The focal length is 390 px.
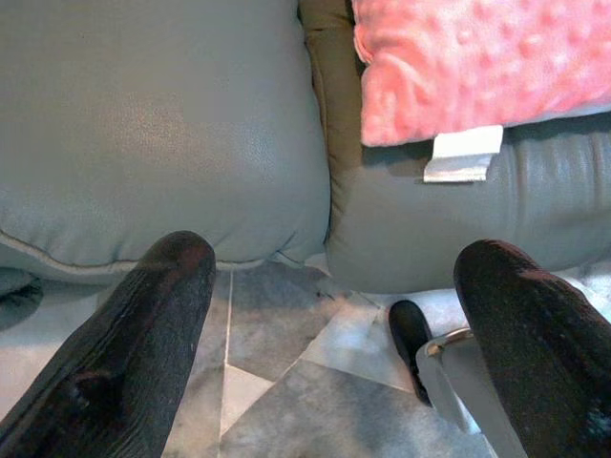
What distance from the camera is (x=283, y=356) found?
71.6cm

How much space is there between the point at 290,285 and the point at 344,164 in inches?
17.75

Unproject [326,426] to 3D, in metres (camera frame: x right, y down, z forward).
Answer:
(0.023, 0.338, 0.656)

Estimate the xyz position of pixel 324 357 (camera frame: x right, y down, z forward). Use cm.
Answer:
(2.1, 23.4, 70.2)

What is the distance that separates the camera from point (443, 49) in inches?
9.65

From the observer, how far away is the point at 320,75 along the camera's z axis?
33.0cm

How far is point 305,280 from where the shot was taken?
725 millimetres

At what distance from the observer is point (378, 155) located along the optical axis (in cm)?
30.5

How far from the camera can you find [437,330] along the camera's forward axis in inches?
27.51

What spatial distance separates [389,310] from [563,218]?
1.383 ft

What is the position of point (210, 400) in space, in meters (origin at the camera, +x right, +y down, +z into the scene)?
(-0.181, 0.304, 0.680)

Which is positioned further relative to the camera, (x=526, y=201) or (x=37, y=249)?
(x=526, y=201)

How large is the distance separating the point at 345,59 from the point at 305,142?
0.334 ft

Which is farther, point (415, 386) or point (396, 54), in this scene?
point (415, 386)

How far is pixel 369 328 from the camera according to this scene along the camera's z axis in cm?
70.3

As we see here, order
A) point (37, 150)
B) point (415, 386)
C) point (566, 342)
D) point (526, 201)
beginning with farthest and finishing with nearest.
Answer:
point (415, 386)
point (526, 201)
point (37, 150)
point (566, 342)

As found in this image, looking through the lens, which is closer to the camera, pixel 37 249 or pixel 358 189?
pixel 37 249

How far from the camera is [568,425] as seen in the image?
0.199ft

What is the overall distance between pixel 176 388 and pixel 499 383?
0.221 feet

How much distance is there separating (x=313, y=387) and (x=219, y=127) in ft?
1.851

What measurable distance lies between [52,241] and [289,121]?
0.170m

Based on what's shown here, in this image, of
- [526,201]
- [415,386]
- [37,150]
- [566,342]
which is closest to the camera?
[566,342]

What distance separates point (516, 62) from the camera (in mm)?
244
